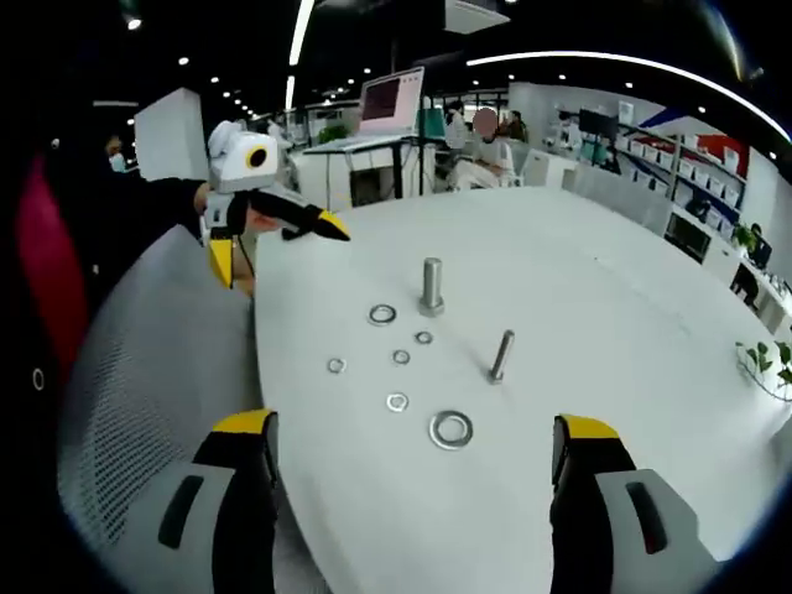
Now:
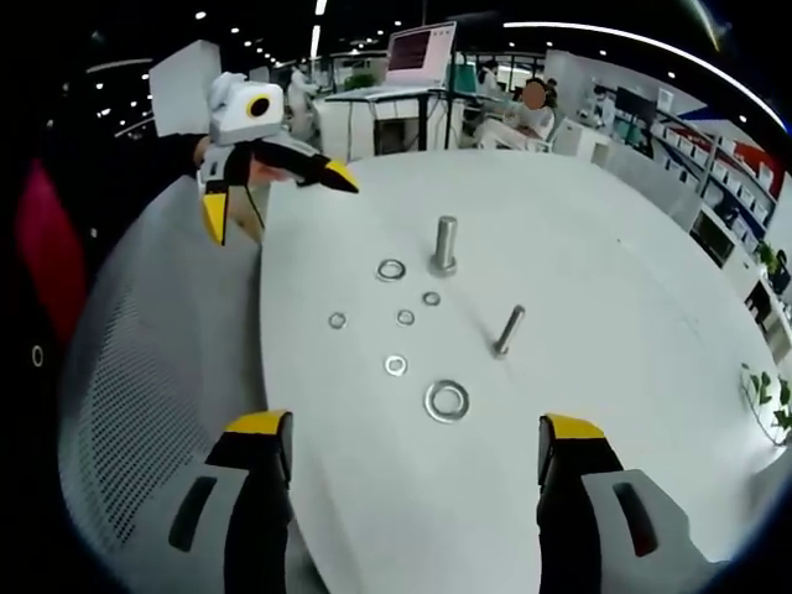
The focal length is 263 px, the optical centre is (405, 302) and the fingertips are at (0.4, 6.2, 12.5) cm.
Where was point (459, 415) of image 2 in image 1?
[464, 441]
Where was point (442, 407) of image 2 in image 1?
[447, 435]
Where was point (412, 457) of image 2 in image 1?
[421, 485]
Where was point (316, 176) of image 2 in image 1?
[309, 225]
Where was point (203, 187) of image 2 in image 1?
[208, 233]
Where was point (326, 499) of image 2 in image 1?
[327, 530]
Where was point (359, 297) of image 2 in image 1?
[354, 342]
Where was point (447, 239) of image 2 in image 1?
[433, 279]
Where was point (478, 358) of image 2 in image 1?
[475, 386]
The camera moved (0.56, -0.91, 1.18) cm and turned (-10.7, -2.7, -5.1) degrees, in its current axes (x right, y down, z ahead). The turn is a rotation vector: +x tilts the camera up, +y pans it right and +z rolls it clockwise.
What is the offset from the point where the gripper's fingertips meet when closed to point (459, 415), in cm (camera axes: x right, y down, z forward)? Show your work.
Match in image 1: (464, 441)
Lens distortion: too large to triangulate
Depth ≈ 19.2 cm
Right of the camera ≈ 4.3 cm
Down from the camera ≈ 8.9 cm
From the fingertips = (right, down, depth) - fingertips = (4.3, 8.9, 19.2) - (0.4, 6.2, 12.5) = (3.9, 2.7, 6.7) cm
Between the fingers? no
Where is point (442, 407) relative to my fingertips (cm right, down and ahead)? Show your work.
Match in image 1: (447, 435)
Lens distortion: too large to triangulate
Depth ≈ 19.7 cm
Right of the camera ≈ 3.0 cm
Down from the camera ≈ 8.3 cm
From the fingertips = (right, down, depth) - fingertips = (3.0, 8.3, 19.7) - (0.4, 6.2, 12.5) = (2.6, 2.1, 7.2) cm
Between the fingers? no
